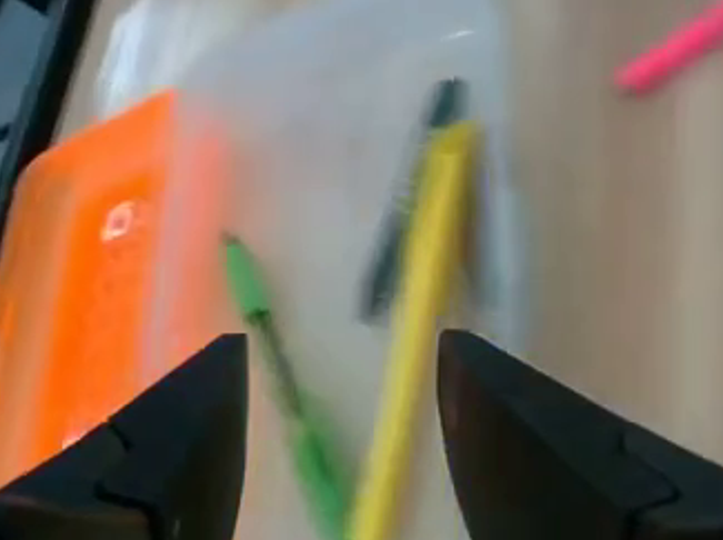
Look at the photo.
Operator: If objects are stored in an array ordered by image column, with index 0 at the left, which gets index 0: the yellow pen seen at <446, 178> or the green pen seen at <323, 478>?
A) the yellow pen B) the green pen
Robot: B)
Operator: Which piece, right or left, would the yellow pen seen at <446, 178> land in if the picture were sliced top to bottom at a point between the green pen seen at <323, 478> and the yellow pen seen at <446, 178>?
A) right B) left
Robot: A)
